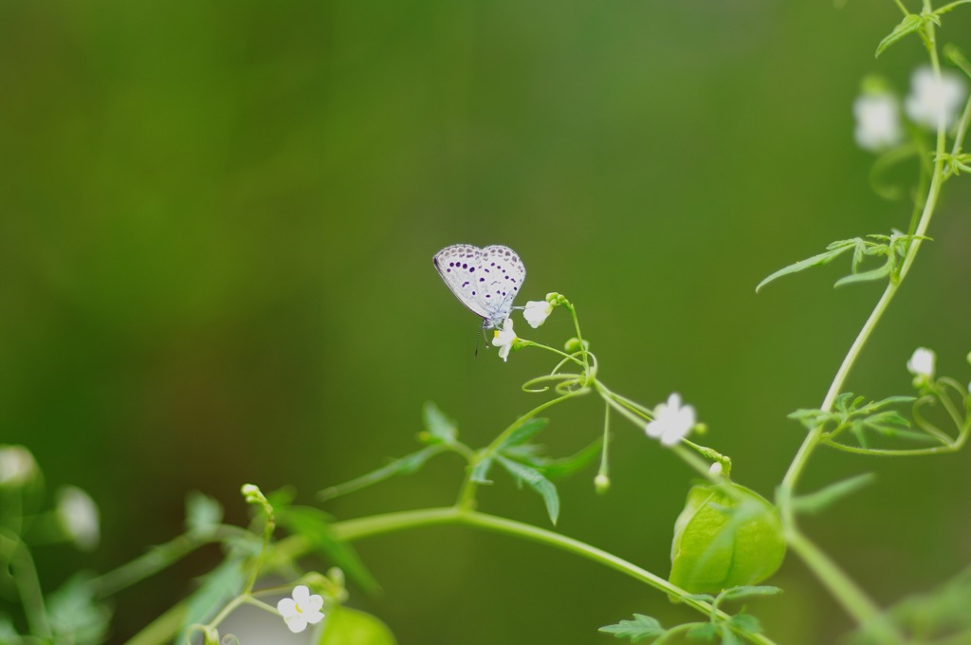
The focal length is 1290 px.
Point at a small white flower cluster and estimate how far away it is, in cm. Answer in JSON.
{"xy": [531, 318], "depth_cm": 24.8}
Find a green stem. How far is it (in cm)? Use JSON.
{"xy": [497, 442], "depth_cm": 24.8}
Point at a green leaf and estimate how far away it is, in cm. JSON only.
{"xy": [385, 472], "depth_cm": 25.6}
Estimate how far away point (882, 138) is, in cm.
28.3
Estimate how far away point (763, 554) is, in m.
0.224
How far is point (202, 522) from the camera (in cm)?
31.2
